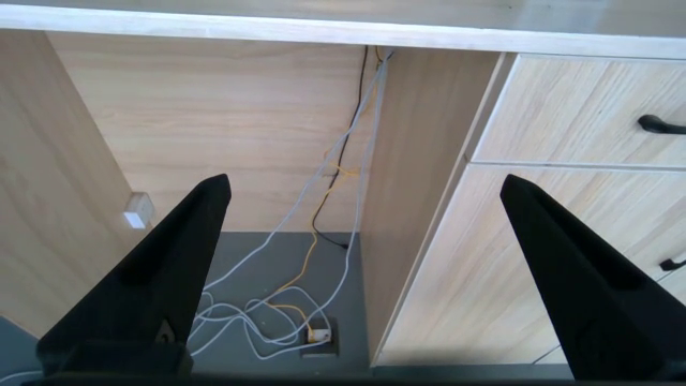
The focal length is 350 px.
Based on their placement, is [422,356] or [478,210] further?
[422,356]

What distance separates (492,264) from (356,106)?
54.1 cm

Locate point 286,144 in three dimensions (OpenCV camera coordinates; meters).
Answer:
(-0.167, -0.183, 1.045)

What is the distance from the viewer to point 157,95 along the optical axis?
3.019 ft

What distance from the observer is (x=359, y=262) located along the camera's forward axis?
4.231 feet

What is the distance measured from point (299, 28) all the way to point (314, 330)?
0.988m

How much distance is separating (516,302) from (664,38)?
1.741 feet

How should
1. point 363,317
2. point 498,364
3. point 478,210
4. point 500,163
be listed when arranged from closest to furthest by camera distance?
1. point 500,163
2. point 478,210
3. point 498,364
4. point 363,317

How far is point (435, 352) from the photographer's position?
36.22 inches

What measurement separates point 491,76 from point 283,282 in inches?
40.02

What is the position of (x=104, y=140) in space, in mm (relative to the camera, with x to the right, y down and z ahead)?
(-678, -191, 1017)

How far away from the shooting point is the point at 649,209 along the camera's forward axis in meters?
0.511

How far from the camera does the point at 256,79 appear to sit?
0.893 meters

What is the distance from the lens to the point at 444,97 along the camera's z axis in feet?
1.600

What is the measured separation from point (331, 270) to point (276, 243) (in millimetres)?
228

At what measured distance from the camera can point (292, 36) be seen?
0.305m

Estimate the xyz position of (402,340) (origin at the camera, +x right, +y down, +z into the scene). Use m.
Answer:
(0.136, 0.312, 0.858)

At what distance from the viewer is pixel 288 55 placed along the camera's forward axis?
33.31 inches

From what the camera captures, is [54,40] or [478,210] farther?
[54,40]

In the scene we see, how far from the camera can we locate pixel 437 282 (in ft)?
2.141

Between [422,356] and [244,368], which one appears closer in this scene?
[422,356]

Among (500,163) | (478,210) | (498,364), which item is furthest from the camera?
(498,364)

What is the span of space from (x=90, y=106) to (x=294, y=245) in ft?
2.400
